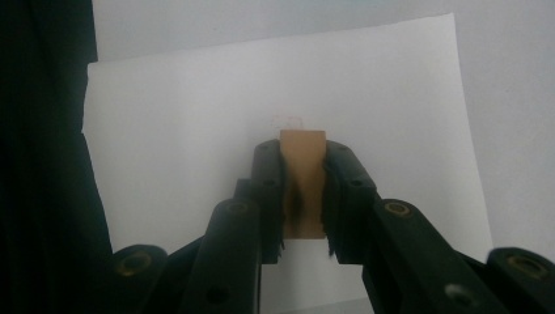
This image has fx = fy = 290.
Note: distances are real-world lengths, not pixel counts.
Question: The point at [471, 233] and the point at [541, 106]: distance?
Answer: Somewhere around 63 mm.

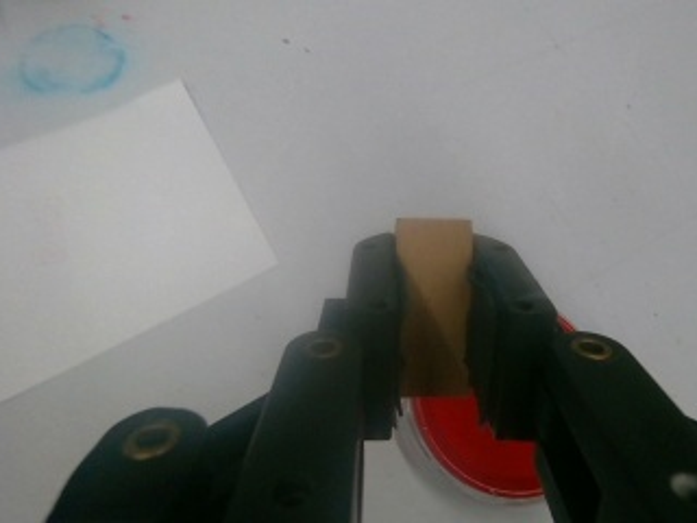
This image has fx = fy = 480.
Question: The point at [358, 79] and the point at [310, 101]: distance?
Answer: Somewhere around 29 mm.

